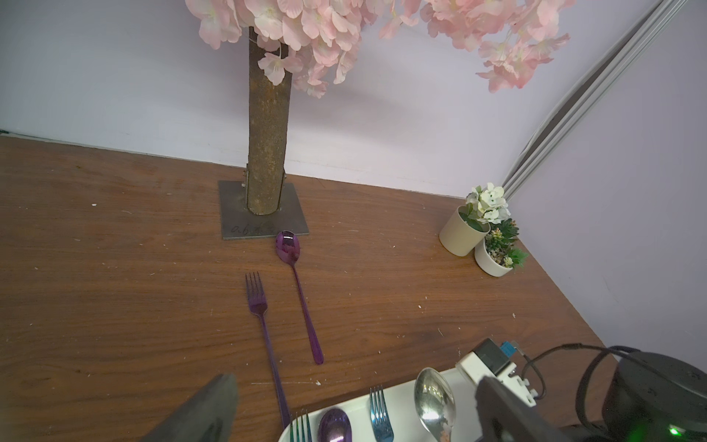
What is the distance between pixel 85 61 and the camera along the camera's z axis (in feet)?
1.302

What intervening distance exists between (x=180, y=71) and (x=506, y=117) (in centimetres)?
78.0

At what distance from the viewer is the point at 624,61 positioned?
61.4cm

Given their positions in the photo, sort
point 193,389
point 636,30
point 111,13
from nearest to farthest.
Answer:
point 193,389 < point 111,13 < point 636,30

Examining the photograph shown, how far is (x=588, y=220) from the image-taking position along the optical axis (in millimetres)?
671

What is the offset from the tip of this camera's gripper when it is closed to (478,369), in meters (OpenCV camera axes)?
(0.139, 0.085, 0.184)

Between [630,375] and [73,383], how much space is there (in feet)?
1.740

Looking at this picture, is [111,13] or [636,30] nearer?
[111,13]

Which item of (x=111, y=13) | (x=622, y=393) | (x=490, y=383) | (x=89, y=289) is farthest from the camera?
(x=111, y=13)

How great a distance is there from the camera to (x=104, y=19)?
0.373 meters

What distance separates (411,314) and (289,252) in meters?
0.243

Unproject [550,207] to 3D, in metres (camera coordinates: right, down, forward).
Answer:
(0.598, -0.094, 0.755)

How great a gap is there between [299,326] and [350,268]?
0.147 m

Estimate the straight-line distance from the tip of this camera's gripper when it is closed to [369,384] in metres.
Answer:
0.291

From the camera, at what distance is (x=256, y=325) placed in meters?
0.350

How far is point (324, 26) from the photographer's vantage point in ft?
0.769

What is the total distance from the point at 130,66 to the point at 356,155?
44.4cm

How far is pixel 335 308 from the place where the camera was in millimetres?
409

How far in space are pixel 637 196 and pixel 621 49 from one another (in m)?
0.348

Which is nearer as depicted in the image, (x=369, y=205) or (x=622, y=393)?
(x=622, y=393)

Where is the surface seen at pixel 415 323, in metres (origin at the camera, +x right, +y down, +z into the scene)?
(0.109, 0.140, 0.444)

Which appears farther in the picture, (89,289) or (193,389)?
(89,289)

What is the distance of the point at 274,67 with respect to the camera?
0.243m

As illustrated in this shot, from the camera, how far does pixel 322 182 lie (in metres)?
0.646

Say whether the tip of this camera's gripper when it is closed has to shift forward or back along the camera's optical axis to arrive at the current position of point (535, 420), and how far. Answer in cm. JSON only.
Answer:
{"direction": "back", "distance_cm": 2.6}

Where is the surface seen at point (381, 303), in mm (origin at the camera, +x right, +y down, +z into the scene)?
(49, 106, 448)

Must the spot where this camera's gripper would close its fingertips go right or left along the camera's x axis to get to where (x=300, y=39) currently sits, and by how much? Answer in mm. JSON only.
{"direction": "left", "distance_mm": 51}
